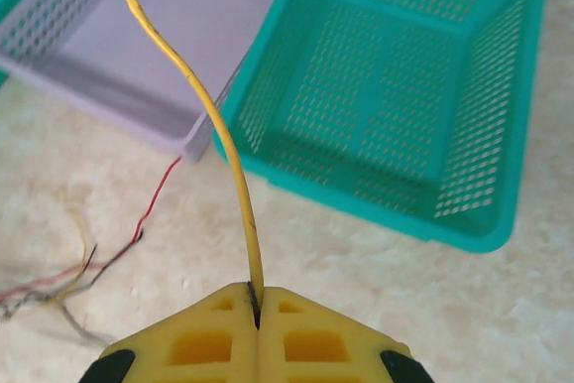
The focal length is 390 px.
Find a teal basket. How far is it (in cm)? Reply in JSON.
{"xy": [379, 101], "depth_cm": 47.0}
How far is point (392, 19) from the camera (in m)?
0.517
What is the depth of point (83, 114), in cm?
46.6
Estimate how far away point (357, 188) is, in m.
0.431
